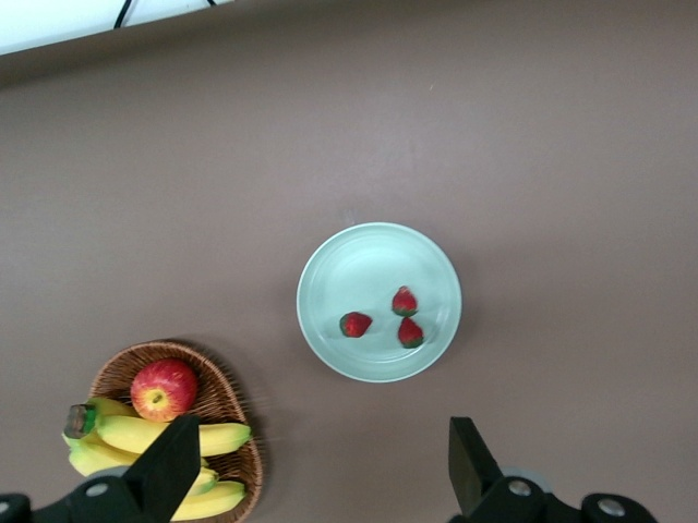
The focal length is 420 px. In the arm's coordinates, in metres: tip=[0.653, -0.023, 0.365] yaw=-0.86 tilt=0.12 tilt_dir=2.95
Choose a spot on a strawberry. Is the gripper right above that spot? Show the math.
Strawberry: at (410, 335)
Where the gripper would land: (371, 268)
Gap right in the picture ≈ 0.048 m
Gap up in the picture ≈ -0.077 m
Picture right, in the arm's axes = (cos(yaw), sin(yaw)) = (cos(-0.86), sin(-0.86)) = (0.652, -0.758)
Picture up, in the arm's axes = (-sin(yaw), cos(yaw)) = (0.758, 0.652)
Move = gap right × picture right + gap up × picture up = 0.048 × (0.652, -0.758) + (-0.077) × (0.758, 0.652) = (-0.027, -0.087) m
Goal = tip + move = (0.653, -0.023) + (-0.027, -0.087) = (0.626, -0.110) m
Distance to move = √((-0.027)² + (-0.087)²) = 0.091 m
Lined up (within 0.02 m)? 0.091 ≥ 0.02, so no
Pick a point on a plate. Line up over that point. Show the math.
Plate: at (360, 267)
Where the gripper would land: (371, 268)
Gap right in the picture ≈ -0.014 m
Gap up in the picture ≈ 0.002 m
Picture right, in the arm's axes = (cos(yaw), sin(yaw)) = (cos(-0.86), sin(-0.86)) = (0.652, -0.758)
Picture up, in the arm's axes = (-sin(yaw), cos(yaw)) = (0.758, 0.652)
Move = gap right × picture right + gap up × picture up = -0.014 × (0.652, -0.758) + 0.002 × (0.758, 0.652) = (-0.008, 0.012) m
Goal = tip + move = (0.653, -0.023) + (-0.008, 0.012) = (0.645, -0.011) m
Distance to move = √((-0.008)² + 0.012²) = 0.014 m
Lined up already (within 0.02 m)? 0.014 < 0.02, so yes
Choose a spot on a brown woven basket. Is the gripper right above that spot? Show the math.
Brown woven basket: at (219, 403)
Where the gripper would land: (371, 268)
Gap right in the picture ≈ -0.202 m
Gap up in the picture ≈ -0.178 m
Picture right, in the arm's axes = (cos(yaw), sin(yaw)) = (cos(-0.86), sin(-0.86)) = (0.652, -0.758)
Picture up, in the arm's axes = (-sin(yaw), cos(yaw)) = (0.758, 0.652)
Move = gap right × picture right + gap up × picture up = -0.202 × (0.652, -0.758) + (-0.178) × (0.758, 0.652) = (-0.267, 0.037) m
Goal = tip + move = (0.653, -0.023) + (-0.267, 0.037) = (0.386, 0.014) m
Distance to move = √((-0.267)² + 0.037²) = 0.270 m
Lined up (within 0.02 m)? 0.270 ≥ 0.02, so no
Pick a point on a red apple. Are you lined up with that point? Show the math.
Red apple: at (164, 387)
Where the gripper would land: (371, 268)
Gap right in the picture ≈ -0.246 m
Gap up in the picture ≈ -0.131 m
Picture right, in the arm's axes = (cos(yaw), sin(yaw)) = (cos(-0.86), sin(-0.86)) = (0.652, -0.758)
Picture up, in the arm's axes = (-sin(yaw), cos(yaw)) = (0.758, 0.652)
Move = gap right × picture right + gap up × picture up = -0.246 × (0.652, -0.758) + (-0.131) × (0.758, 0.652) = (-0.260, 0.101) m
Goal = tip + move = (0.653, -0.023) + (-0.260, 0.101) = (0.393, 0.078) m
Distance to move = √((-0.260)² + 0.101²) = 0.279 m
Lined up (within 0.02 m)? 0.279 ≥ 0.02, so no
